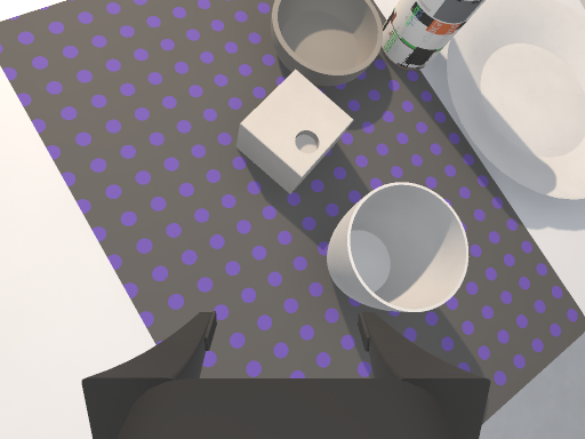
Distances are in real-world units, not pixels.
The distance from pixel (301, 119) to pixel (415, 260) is 13 centimetres.
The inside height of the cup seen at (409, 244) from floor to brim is 8 centimetres.
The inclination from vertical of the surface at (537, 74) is 90°.
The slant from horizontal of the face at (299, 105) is 0°.
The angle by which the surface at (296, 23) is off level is 1°.
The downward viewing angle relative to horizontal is 72°.
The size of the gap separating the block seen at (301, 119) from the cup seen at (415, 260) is 4 centimetres.
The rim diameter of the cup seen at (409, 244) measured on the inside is 7 centimetres.
